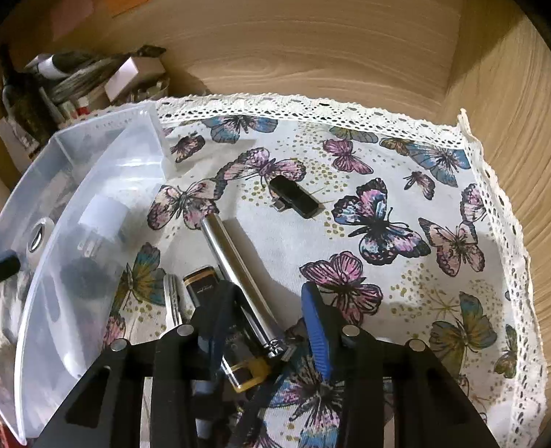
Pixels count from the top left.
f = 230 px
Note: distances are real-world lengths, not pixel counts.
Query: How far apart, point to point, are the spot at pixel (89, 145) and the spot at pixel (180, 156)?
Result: 11 cm
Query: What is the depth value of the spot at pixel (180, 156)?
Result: 21 cm
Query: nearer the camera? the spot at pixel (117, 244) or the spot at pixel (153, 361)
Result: the spot at pixel (153, 361)
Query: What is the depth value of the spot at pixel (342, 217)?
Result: 16 cm
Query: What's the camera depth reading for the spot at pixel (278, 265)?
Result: 14 cm
